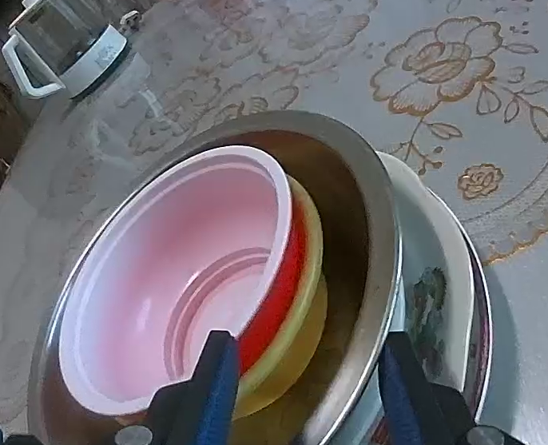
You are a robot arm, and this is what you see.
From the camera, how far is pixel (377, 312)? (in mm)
122 millimetres
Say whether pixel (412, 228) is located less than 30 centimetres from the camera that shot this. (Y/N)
Y
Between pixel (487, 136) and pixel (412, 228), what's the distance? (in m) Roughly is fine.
0.09 metres
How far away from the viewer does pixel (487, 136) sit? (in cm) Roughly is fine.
22 centimetres
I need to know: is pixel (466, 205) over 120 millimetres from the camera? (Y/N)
Y
